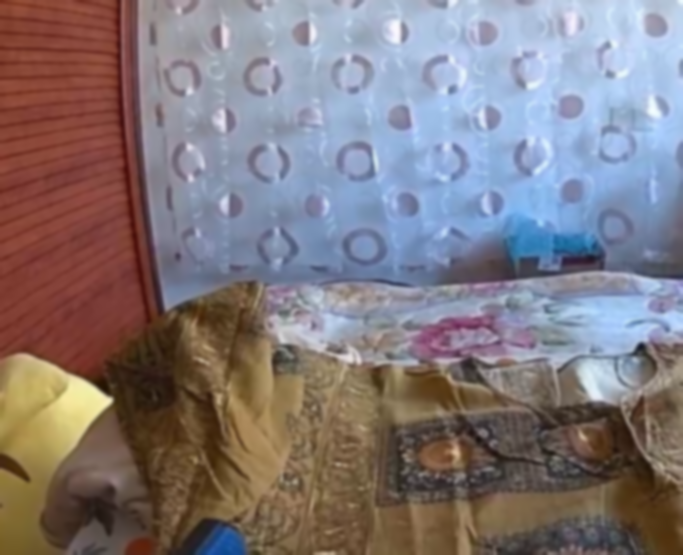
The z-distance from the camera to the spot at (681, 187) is 195 centimeters.
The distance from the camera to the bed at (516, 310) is 134 centimeters.
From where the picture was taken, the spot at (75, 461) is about 37 centimeters away.
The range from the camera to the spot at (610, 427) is 38 centimeters.
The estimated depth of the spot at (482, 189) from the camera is 210 centimeters.
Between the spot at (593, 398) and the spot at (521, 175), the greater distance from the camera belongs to the spot at (521, 175).
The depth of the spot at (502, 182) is 208 centimeters.
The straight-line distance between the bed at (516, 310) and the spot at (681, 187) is 109 centimeters.
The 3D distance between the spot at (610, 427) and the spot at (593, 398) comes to 5 centimeters.
